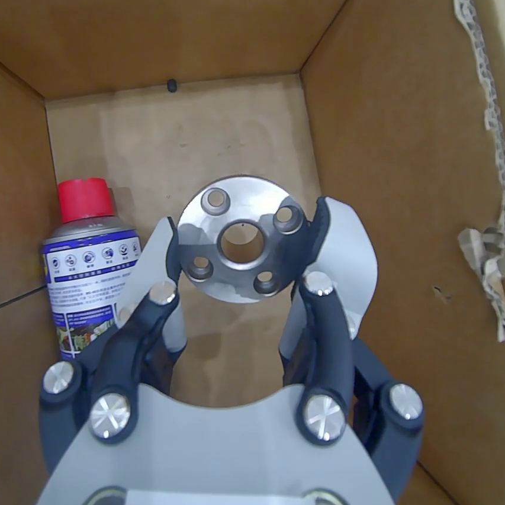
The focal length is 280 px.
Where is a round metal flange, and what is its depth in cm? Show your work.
Position in the image: (227, 265)
Opposite edges: (242, 176), (242, 302)
Size in the image = 302 - 176 = 126 px
Physical size ≈ 5.4 cm
Depth = focal length * physical size / size in the image = 280 * 5.4 / 126 = 12.0 cm
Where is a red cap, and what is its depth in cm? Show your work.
Position in the image: (85, 198)
Opposite edges: (82, 179), (88, 217)
Size in the image = sqrt((88 - 82)^2 + (217 - 179)^2) = 38 px
Physical size ≈ 2.6 cm
Depth = focal length * physical size / size in the image = 280 * 2.6 / 38 = 19.2 cm
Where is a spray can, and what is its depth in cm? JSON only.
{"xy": [90, 257], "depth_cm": 17.0}
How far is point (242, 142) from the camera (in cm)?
24.0
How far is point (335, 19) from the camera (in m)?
0.177
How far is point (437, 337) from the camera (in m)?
0.144
